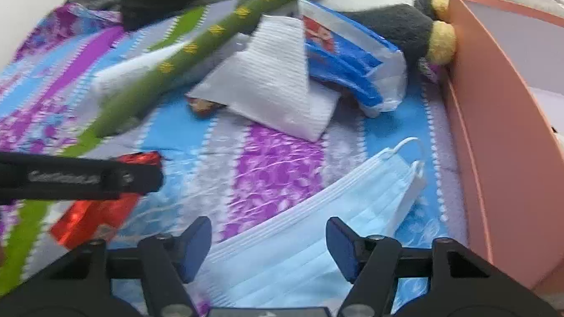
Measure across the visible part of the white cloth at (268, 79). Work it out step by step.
Real size ≈ 11.0 cm
Opposite edges: (253, 120), (293, 18)
Size in pixels = √((293 − 253)² + (120 − 18)²) = 110 px
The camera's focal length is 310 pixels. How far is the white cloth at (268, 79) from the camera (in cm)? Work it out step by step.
Depth = focal length × real size / size in pixels = 310 × 11.0 / 110 = 31.0 cm
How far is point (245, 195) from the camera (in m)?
0.26
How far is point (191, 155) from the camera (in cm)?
30.0
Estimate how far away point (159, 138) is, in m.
0.32
